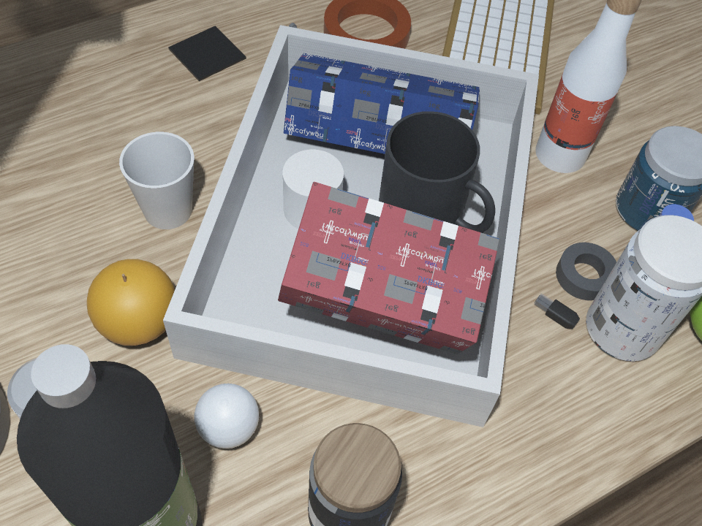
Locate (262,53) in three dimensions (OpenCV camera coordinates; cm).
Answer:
(-11.0, -26.2, 101.0)

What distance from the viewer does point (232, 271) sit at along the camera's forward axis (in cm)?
82.8

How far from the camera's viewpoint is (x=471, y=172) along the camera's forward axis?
30.67 inches

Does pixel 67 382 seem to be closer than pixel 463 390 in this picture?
Yes

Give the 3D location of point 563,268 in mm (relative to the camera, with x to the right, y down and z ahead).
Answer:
(219, 6, 834)

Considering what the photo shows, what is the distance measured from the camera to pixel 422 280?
68.8 centimetres

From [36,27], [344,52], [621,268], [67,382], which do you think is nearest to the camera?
[67,382]

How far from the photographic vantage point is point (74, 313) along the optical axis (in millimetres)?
795

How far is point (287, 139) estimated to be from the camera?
0.93 meters

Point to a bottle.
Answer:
(103,444)

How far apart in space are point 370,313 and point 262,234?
21.9 centimetres

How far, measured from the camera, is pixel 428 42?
3.407ft

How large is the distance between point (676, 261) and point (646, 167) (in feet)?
0.57

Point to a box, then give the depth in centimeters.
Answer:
(390, 269), 68.6 centimeters

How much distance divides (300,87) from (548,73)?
34.2 cm

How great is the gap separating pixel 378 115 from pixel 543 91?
240mm

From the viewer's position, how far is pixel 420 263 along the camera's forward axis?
0.69 meters

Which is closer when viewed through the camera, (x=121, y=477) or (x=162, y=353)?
(x=121, y=477)

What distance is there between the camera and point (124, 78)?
0.97 meters
